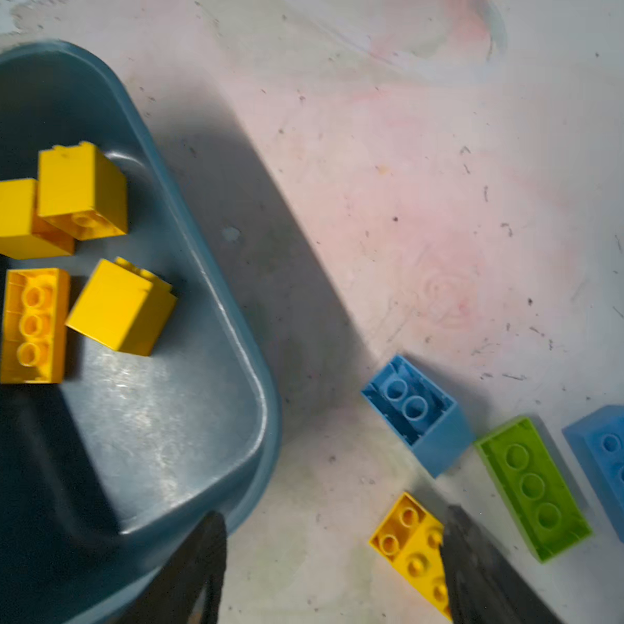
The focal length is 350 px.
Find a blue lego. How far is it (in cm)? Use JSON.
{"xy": [612, 440], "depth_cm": 18.5}
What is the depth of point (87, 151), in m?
0.202
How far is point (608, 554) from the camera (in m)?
0.196
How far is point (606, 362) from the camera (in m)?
0.211
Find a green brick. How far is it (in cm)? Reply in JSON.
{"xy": [515, 456], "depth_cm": 18.9}
